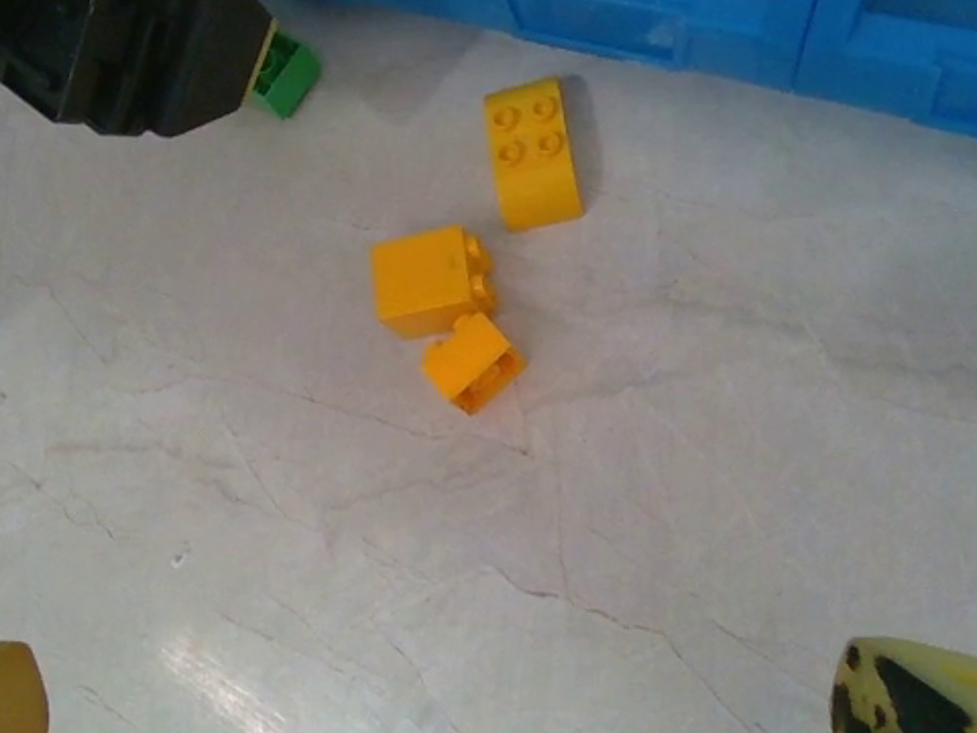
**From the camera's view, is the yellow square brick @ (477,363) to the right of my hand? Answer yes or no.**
yes

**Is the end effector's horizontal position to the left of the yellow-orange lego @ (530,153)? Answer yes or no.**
yes

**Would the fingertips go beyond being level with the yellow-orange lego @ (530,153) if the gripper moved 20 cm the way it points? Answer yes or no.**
no

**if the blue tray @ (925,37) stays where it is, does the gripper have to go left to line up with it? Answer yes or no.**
no

